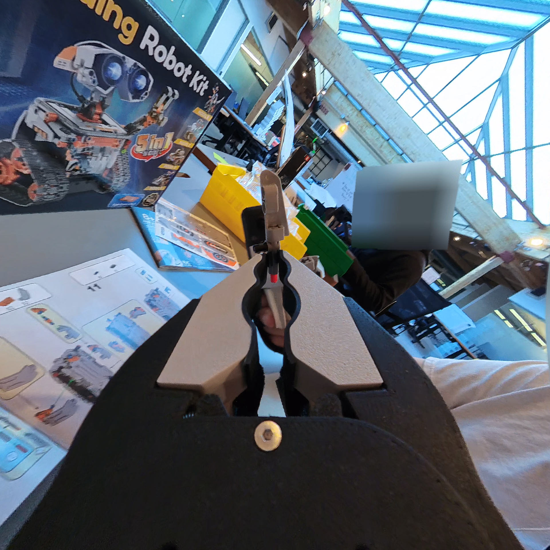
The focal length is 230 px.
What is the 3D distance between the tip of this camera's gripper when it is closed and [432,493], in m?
0.127

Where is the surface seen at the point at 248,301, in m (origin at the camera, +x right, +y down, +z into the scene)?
(-0.011, 0.011, 0.096)

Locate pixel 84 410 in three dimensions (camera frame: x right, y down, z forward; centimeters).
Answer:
(-13.2, 9.4, 16.0)

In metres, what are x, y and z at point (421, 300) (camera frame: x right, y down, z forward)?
(0.835, 0.146, 1.318)

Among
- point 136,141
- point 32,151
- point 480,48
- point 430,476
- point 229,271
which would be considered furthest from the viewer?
point 480,48

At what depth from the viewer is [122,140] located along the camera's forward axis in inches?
9.85

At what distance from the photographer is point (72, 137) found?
0.686 ft

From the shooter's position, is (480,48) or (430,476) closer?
(430,476)

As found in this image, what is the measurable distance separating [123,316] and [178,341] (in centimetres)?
19.7

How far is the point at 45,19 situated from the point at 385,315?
150.7 cm

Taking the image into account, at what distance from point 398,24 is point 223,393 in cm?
766.5

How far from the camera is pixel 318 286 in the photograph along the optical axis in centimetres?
10.2

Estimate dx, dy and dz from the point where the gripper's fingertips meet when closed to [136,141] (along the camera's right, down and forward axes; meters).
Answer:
(-0.158, -0.138, 0.112)

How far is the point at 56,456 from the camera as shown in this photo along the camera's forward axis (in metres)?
0.138

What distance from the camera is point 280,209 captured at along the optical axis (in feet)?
0.416

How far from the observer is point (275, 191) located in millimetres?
121

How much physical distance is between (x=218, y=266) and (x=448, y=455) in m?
0.397

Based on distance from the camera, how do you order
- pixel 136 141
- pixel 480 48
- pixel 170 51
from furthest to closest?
1. pixel 480 48
2. pixel 136 141
3. pixel 170 51

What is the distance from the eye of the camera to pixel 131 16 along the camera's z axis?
0.174m

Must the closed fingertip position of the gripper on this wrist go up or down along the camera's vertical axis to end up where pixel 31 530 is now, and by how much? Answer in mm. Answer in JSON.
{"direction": "down", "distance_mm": 60}

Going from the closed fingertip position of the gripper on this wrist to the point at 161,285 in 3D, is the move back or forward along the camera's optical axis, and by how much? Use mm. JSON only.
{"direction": "forward", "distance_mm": 143}

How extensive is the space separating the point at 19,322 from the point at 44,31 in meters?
0.195

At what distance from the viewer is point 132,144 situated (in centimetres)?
26.5

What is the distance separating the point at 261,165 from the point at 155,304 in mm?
530

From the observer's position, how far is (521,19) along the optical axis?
3930 millimetres

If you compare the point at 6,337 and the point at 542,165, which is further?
the point at 542,165

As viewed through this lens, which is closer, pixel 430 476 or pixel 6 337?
pixel 430 476
